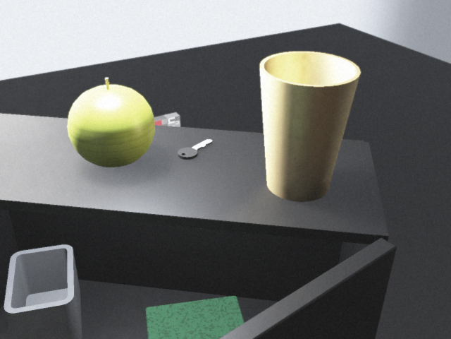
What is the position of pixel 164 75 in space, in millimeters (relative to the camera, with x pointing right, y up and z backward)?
(-580, 895, -4941)

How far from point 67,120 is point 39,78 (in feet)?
15.158

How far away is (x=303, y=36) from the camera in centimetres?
607.4

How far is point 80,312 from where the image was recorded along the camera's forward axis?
625 millimetres

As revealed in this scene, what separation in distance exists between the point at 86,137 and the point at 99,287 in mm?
296

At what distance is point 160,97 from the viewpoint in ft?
14.700

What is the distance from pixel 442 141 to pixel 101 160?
12.560ft

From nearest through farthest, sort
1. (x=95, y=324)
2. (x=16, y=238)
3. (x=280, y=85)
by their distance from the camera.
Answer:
1. (x=280, y=85)
2. (x=95, y=324)
3. (x=16, y=238)

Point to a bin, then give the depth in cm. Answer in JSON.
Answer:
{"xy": [44, 286], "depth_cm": 65.0}

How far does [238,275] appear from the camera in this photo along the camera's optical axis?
0.639 m

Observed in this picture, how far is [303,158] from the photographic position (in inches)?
15.97

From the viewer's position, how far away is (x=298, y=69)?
436 millimetres

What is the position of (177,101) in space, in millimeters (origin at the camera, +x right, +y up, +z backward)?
(-405, 579, -4422)

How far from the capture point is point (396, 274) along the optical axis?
8.605ft

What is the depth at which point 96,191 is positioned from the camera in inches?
17.40

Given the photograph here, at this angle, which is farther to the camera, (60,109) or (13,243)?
(60,109)

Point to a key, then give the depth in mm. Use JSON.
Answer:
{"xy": [192, 150], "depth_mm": 498}

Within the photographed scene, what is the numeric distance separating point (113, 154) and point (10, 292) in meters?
0.235

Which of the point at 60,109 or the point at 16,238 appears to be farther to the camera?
the point at 60,109
